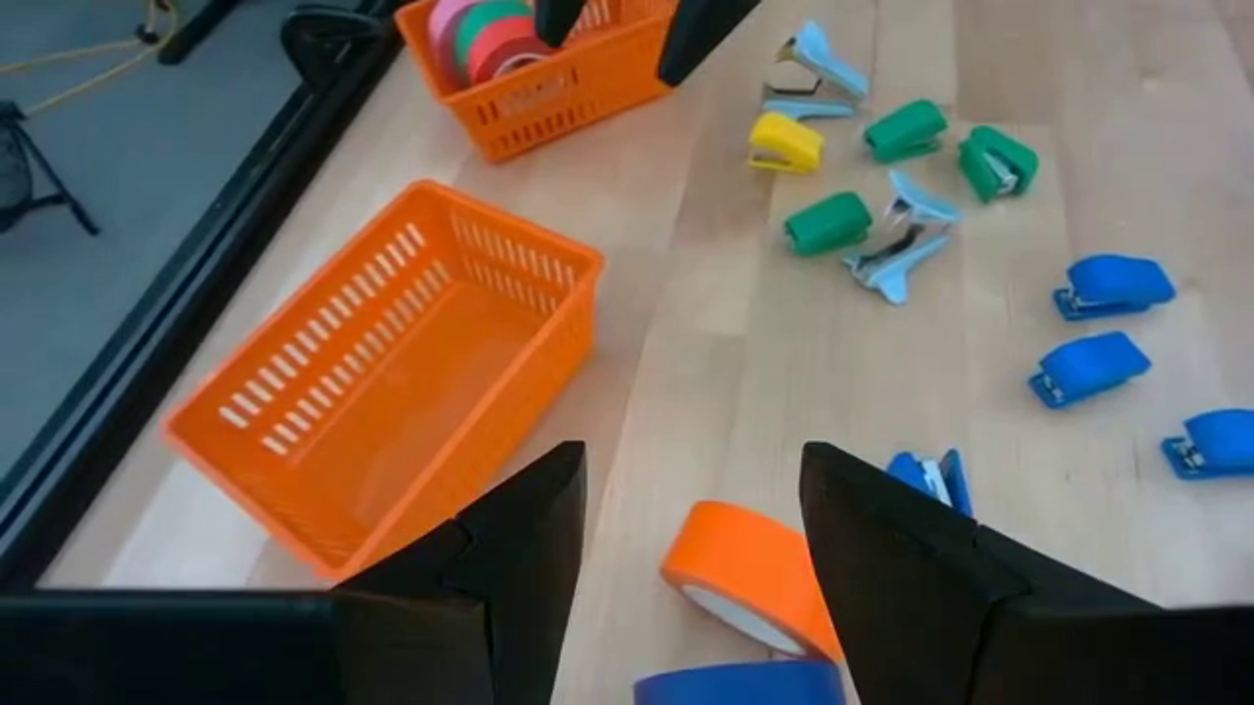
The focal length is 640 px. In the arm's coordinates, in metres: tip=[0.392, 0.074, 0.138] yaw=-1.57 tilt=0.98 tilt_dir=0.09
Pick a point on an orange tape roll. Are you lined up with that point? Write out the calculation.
Orange tape roll: pixel (745, 576)
Going straight down, the gripper lands at: (716, 645)
Offset right in the image: about 0.011 m
Offset up in the image: about 0.006 m
Image right, in the arm's axes = (cos(yaw), sin(yaw)) = (cos(-1.57), sin(-1.57)) = (0.001, -1.000)
Image up, in the arm's axes = (-sin(yaw), cos(yaw)) = (1.000, 0.001)
Move = offset right * image right + offset up * image up = 0.011 * (0.001, -1.000) + 0.006 * (1.000, 0.001) = (0.006, -0.011) m
Target = tip + move = (0.392, 0.074) + (0.006, -0.011) = (0.398, 0.063) m
Length of the move = sqrt(0.006^2 + (-0.011)^2) = 0.013 m
Lined up (within 0.02 m)? 0.013 < 0.02, so yes
